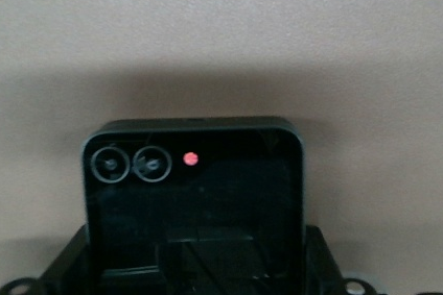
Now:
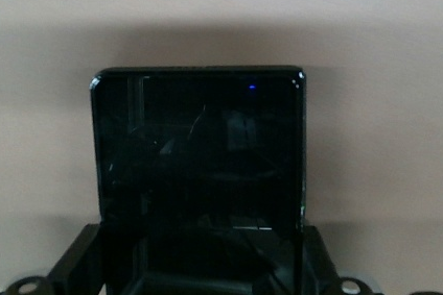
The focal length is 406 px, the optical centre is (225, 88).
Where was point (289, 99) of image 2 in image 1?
moved
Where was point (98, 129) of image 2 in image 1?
moved
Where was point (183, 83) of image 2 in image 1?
moved
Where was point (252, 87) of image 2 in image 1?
moved
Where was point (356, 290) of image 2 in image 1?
on the gripper
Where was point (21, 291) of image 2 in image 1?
on the gripper
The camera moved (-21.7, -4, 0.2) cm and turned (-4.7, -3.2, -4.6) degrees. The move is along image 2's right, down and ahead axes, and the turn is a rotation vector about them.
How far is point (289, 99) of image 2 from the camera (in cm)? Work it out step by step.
In image 1: it moved, so can't triangulate
Depth ≈ 12.6 cm
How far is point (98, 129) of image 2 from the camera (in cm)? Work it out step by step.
In image 1: it moved, so can't triangulate
Depth ≈ 13.4 cm
